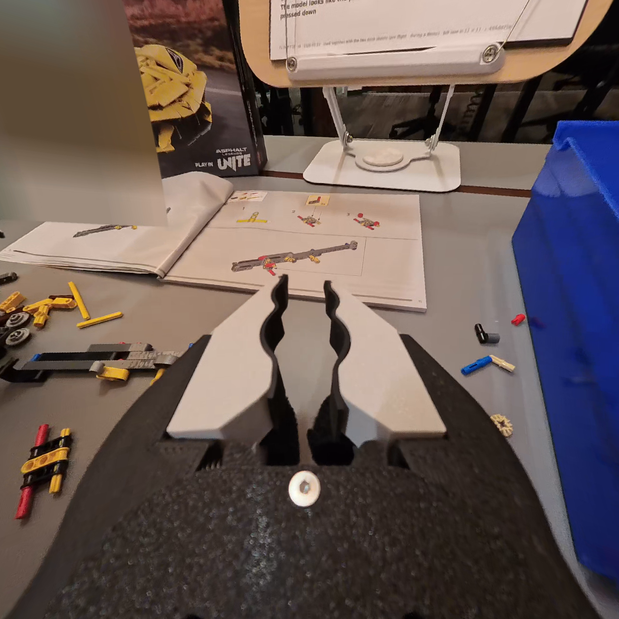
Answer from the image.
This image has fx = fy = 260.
Operator: Farther one, the spot at pixel 65,387 or the spot at pixel 172,13?
Robot: The spot at pixel 172,13
Operator: distance from camera to the spot at pixel 589,117?
Robot: 36 inches
Operator: the depth at the spot at pixel 407,306?
Robot: 9 inches
Operator: How much deeper does the spot at pixel 259,70 sit in the image than the spot at pixel 613,393?
Robot: 8 inches
Operator: What's the camera's distance to the spot at pixel 258,407?
Robot: 3 inches
Operator: The spot at pixel 407,306 is how far from the spot at pixel 65,387?
Robot: 11 inches
